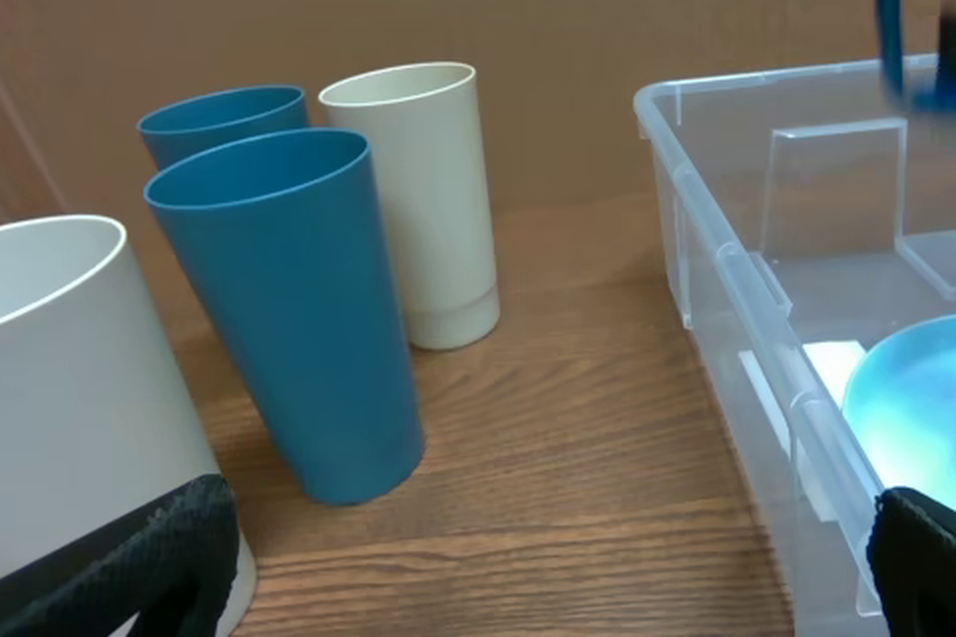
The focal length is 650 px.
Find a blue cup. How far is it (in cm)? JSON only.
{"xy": [263, 206], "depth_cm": 23.1}
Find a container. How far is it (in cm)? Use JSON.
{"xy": [839, 200], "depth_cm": 45.8}
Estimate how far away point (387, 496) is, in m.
0.323
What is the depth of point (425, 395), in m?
0.389
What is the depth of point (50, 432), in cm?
18.7
